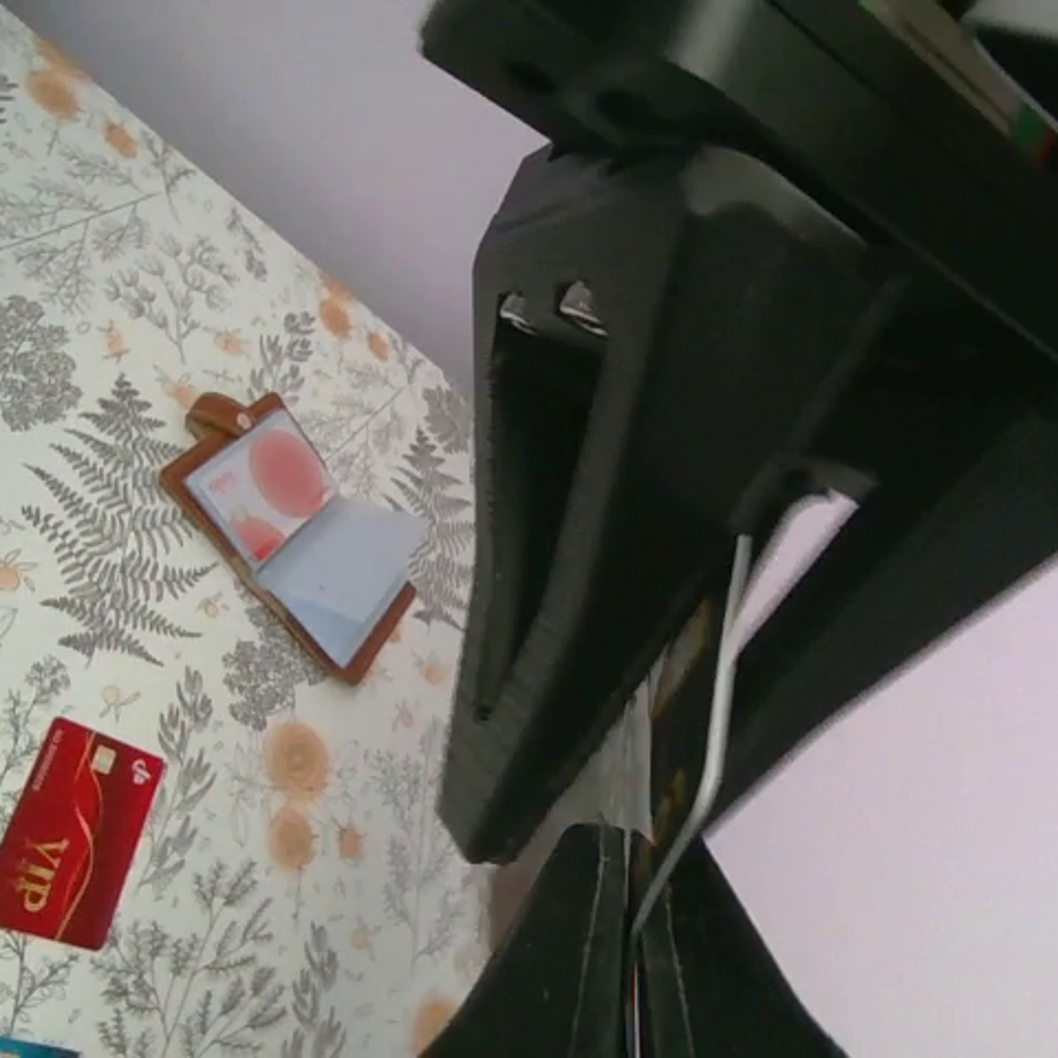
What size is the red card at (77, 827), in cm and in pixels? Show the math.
Physical span ≈ 8.2 cm
Opposite edges: (35, 934), (113, 739)
Apparent span = √((113 - 35)² + (934 - 739)²) = 210 px
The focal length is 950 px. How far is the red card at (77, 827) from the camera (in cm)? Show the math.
Distance = focal length · physical span / apparent span = 950 · 8.2 / 210 = 37.1 cm
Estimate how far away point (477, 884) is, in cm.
57.6
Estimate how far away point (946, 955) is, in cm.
62.8
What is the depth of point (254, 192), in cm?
66.1
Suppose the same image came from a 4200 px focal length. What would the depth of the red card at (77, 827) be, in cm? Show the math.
Distance = focal length · physical span / apparent span = 4200 · 8.2 / 210 = 164.0 cm
